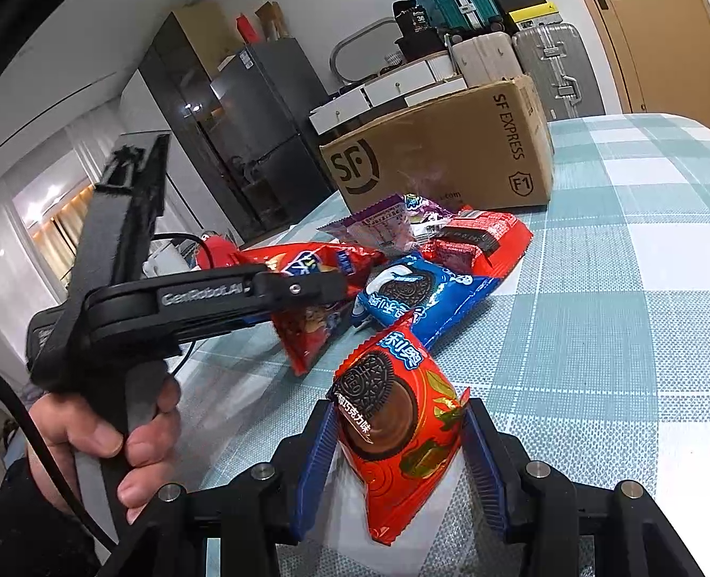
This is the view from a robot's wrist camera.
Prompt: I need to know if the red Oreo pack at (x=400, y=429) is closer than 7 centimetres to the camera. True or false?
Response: False

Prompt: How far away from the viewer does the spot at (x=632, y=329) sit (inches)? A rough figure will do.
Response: 4 inches

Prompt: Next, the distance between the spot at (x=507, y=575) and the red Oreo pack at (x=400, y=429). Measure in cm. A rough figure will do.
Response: 6 centimetres

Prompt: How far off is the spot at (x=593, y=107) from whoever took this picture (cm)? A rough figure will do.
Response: 109 centimetres

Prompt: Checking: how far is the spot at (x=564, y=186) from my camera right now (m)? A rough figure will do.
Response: 0.24 metres

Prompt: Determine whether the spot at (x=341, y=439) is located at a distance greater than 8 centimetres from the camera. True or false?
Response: True

